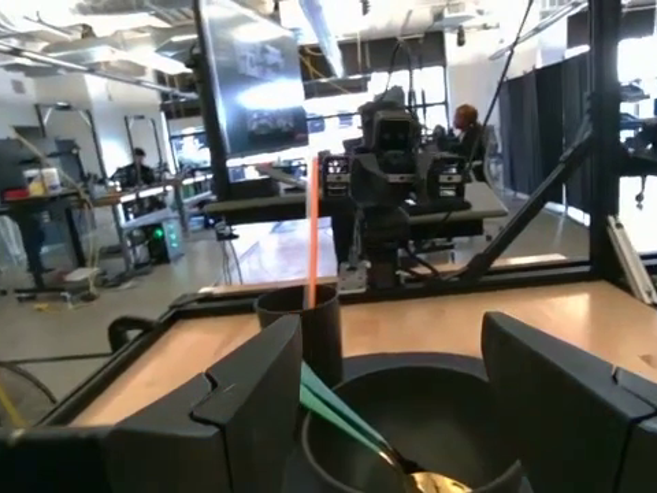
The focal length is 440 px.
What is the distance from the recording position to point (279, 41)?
1.457 meters

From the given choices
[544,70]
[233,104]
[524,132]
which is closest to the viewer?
[233,104]

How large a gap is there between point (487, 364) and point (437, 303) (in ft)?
2.031

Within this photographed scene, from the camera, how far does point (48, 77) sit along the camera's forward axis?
5360 mm

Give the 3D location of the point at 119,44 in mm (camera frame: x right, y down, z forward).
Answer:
(-2288, -2221, 4955)

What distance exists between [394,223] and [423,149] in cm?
16.6

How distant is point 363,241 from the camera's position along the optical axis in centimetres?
73.2

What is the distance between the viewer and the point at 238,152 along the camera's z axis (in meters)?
1.188

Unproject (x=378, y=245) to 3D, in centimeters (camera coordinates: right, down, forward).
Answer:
(8.5, -0.1, 74.2)

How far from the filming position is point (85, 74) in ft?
17.754

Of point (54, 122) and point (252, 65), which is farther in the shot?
point (54, 122)

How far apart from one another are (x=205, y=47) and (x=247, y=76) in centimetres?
17.9

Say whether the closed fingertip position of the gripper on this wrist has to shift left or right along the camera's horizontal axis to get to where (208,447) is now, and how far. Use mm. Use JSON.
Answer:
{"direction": "left", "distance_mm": 30}

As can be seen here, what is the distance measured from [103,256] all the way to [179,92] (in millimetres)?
2137

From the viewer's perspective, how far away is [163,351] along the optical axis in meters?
0.654

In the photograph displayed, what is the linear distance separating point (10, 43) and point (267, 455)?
6208 mm

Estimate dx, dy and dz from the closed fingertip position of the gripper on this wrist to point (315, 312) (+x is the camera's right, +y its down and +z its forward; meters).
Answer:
(-0.026, 0.042, 0.306)

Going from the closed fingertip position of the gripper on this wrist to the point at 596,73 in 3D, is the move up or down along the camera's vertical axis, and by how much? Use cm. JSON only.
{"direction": "up", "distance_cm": 27.7}

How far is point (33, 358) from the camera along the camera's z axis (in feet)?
9.742

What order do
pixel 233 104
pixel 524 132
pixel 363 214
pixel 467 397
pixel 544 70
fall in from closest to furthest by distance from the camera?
pixel 467 397, pixel 363 214, pixel 233 104, pixel 544 70, pixel 524 132

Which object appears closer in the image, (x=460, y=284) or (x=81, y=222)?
(x=460, y=284)

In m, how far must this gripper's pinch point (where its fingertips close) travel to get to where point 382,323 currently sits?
0.552

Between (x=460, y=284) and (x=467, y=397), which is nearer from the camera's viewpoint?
(x=467, y=397)

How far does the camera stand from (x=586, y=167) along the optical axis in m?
0.687

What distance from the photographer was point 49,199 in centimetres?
410.7

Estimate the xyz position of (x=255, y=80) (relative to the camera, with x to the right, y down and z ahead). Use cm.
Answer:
(-20.8, -47.8, 128.4)

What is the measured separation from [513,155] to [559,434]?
19.140 ft
